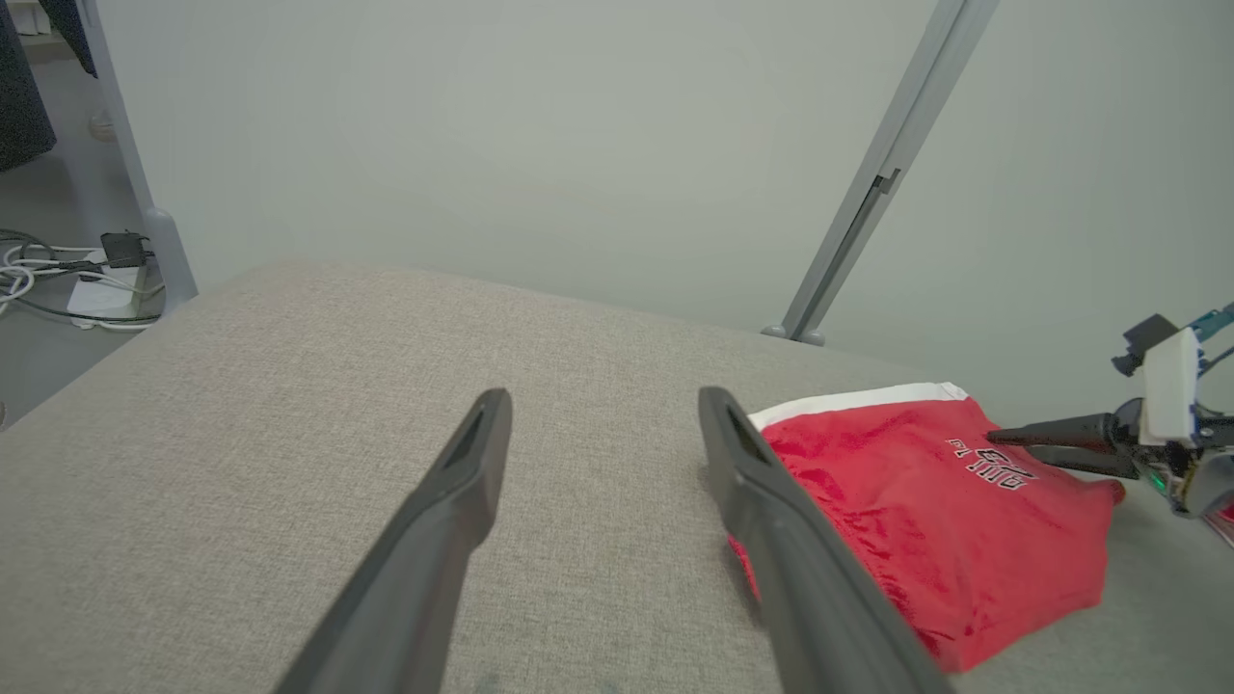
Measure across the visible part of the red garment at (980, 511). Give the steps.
Actual size ≈ 17.1 cm
Opposite edges: (886, 388), (1061, 616)
Size in the image = √((1061 - 886)² + (616 - 388)²) = 287 px
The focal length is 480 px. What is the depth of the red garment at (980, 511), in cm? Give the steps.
Depth = focal length · actual size / size in the image = 480 · 17.1 / 287 = 28.6 cm
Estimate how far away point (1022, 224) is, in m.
0.651
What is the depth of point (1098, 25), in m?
0.514
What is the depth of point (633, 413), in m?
0.311
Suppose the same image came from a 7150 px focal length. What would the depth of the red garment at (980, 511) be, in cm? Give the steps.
Depth = focal length · actual size / size in the image = 7150 · 17.1 / 287 = 426.0 cm
